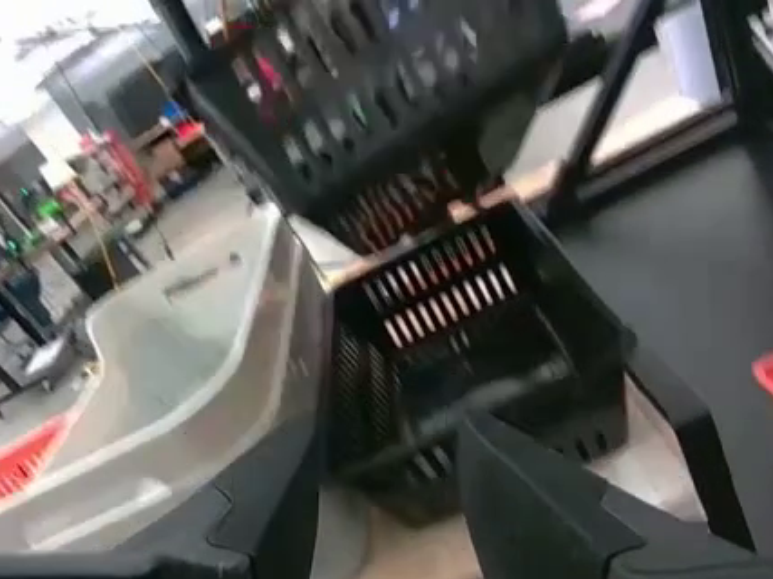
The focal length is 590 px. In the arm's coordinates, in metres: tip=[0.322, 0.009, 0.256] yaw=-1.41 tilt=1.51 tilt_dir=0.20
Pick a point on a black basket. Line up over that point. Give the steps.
Black basket: pixel (478, 328)
Going straight down, the gripper lands: below the image
Error right in the image ≈ 0.024 m
Error up in the image ≈ 0.203 m
Image right, in the arm's axes = (cos(yaw), sin(yaw)) = (cos(-1.41), sin(-1.41)) = (0.160, -0.987)
Image up, in the arm's axes = (-sin(yaw), cos(yaw)) = (0.987, 0.160)
Move = error right · image right + error up · image up = 0.024 · (0.160, -0.987) + 0.203 · (0.987, 0.160) = (0.204, 0.009) m
Target = tip + move = (0.322, 0.009) + (0.204, 0.009) = (0.526, 0.018) m
Distance to move = √(0.204² + 0.009²) = 0.204 m
Lined up to begin with (within 0.02 m)? 0.204 ≥ 0.02, so no
